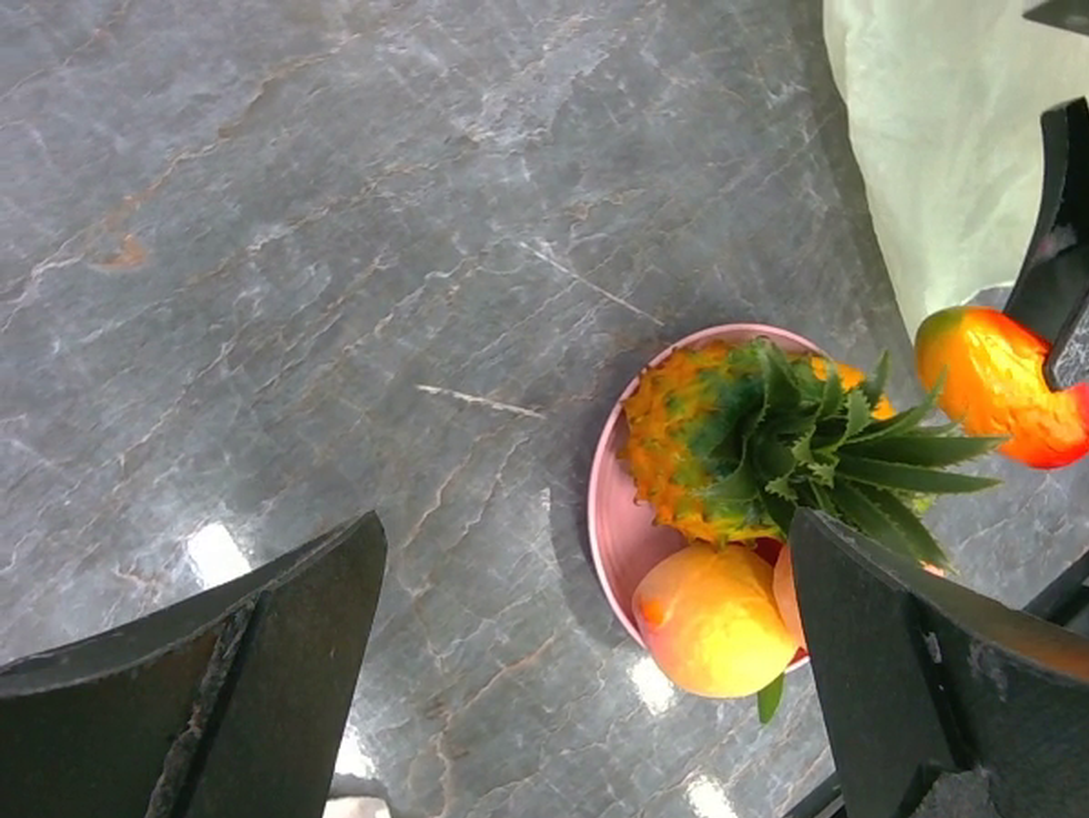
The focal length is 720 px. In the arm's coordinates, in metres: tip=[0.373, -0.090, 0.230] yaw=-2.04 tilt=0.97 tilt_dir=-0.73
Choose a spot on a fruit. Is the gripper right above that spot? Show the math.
Fruit: pixel (997, 392)
Going straight down, the gripper lands at: (431, 496)
Offset right in the picture ≈ 0.207 m
Offset up in the picture ≈ 0.045 m
Picture right, in the arm's axes = (cos(yaw), sin(yaw)) = (cos(-2.04), sin(-2.04)) = (-0.452, -0.892)
Picture up, in the arm's axes = (-sin(yaw), cos(yaw)) = (0.892, -0.452)
Move = offset right * picture right + offset up * picture up = 0.207 * (-0.452, -0.892) + 0.045 * (0.892, -0.452) = (-0.053, -0.205) m
New position = tip + move = (0.373, -0.090) + (-0.053, -0.205) = (0.320, -0.295) m
Length of the move = sqrt((-0.053)^2 + (-0.205)^2) = 0.212 m
Lined up (within 0.02 m)? 0.212 >= 0.02, so no
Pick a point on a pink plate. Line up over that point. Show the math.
Pink plate: pixel (629, 545)
Going straight down, the gripper lands at: (431, 496)
Offset right in the picture ≈ 0.103 m
Offset up in the picture ≈ -0.027 m
Picture right, in the arm's axes = (cos(yaw), sin(yaw)) = (cos(-2.04), sin(-2.04)) = (-0.452, -0.892)
Picture up, in the arm's axes = (-sin(yaw), cos(yaw)) = (0.892, -0.452)
Move = offset right * picture right + offset up * picture up = 0.103 * (-0.452, -0.892) + (-0.027) * (0.892, -0.452) = (-0.071, -0.080) m
New position = tip + move = (0.373, -0.090) + (-0.071, -0.080) = (0.302, -0.170) m
Length of the move = sqrt((-0.071)^2 + (-0.080)^2) = 0.107 m
Already lined up (within 0.02 m)? 0.107 >= 0.02, so no
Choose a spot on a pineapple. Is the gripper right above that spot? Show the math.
Pineapple: pixel (751, 432)
Going straight down, the gripper lands at: (431, 496)
Offset right in the picture ≈ 0.108 m
Offset up in the picture ≈ 0.028 m
Picture right, in the arm's axes = (cos(yaw), sin(yaw)) = (cos(-2.04), sin(-2.04)) = (-0.452, -0.892)
Picture up, in the arm's axes = (-sin(yaw), cos(yaw)) = (0.892, -0.452)
Move = offset right * picture right + offset up * picture up = 0.108 * (-0.452, -0.892) + 0.028 * (0.892, -0.452) = (-0.024, -0.109) m
New position = tip + move = (0.373, -0.090) + (-0.024, -0.109) = (0.349, -0.199) m
Length of the move = sqrt((-0.024)^2 + (-0.109)^2) = 0.112 m
Lined up (within 0.02 m)? 0.112 >= 0.02, so no
